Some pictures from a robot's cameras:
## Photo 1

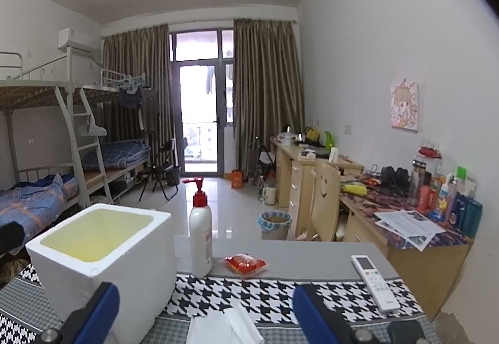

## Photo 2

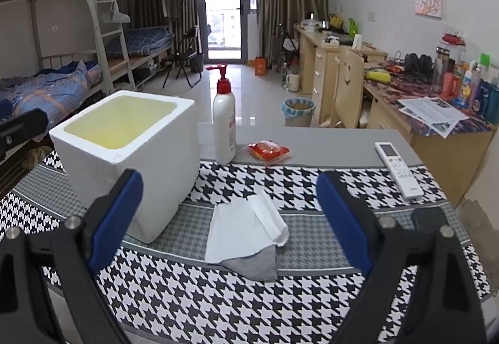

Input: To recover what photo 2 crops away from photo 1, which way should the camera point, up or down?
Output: up
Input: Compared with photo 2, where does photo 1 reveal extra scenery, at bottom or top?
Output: top
